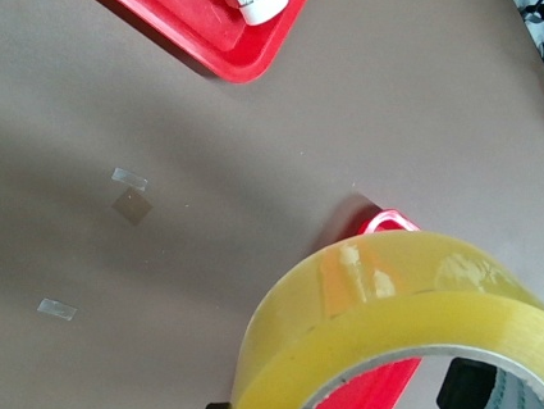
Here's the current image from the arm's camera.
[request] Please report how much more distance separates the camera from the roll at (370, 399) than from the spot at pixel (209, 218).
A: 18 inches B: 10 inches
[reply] B: 10 inches
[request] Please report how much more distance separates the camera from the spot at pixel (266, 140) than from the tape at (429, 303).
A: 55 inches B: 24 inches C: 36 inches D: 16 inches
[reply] D: 16 inches
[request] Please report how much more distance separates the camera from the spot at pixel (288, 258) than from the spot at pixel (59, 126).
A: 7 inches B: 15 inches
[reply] A: 7 inches
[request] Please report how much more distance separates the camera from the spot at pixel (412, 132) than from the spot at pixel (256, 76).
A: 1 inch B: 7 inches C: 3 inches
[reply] B: 7 inches
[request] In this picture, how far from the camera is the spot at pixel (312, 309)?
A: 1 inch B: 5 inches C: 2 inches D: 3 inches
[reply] B: 5 inches
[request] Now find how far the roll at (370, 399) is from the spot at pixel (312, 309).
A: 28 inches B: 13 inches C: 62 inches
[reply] A: 28 inches
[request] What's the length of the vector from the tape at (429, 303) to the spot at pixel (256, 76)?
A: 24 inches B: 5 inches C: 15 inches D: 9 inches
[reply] C: 15 inches
